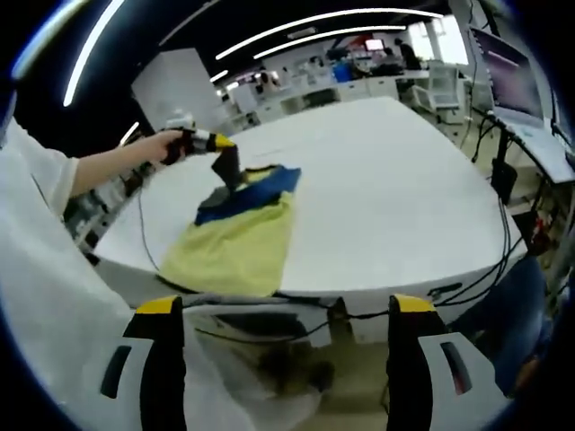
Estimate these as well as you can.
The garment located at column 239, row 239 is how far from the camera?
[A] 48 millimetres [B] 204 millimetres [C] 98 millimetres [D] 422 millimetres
[D]

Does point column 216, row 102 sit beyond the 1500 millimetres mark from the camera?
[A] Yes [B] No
[A]

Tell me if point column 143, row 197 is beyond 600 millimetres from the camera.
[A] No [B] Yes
[B]

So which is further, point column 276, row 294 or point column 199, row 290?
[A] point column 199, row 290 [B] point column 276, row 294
[A]

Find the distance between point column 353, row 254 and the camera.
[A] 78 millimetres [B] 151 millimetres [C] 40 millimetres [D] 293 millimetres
[D]

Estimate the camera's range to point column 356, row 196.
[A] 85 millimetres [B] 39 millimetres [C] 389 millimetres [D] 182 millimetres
[C]

